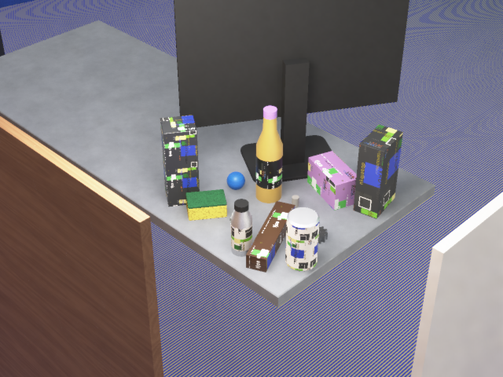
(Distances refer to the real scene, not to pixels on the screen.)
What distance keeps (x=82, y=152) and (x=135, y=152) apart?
0.131 meters

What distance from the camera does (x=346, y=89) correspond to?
1.980m

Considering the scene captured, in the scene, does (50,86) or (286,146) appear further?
(50,86)

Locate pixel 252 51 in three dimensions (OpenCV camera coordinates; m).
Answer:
(0.003, -0.304, 1.860)

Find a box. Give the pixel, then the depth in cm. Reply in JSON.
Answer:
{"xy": [269, 238], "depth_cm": 175.9}

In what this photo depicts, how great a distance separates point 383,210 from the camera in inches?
74.67

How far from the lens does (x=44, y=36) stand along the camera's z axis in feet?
15.349

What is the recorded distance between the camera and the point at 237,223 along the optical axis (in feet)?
5.635

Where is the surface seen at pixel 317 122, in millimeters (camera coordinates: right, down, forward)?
(312, -312, 3942)

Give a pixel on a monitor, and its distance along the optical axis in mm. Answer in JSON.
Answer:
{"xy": [286, 64], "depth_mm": 1872}

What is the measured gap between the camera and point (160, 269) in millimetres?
3093

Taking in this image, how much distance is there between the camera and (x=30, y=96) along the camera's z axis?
7.592ft

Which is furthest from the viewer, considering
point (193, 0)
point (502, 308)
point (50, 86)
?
point (50, 86)

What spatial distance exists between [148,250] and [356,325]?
1687 mm

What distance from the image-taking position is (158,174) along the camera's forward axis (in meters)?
2.011

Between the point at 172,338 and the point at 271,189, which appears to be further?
the point at 172,338

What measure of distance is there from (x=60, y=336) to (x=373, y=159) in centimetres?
74.7

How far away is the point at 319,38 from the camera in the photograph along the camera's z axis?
1.882 metres

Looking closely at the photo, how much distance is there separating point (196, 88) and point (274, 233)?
1.240ft
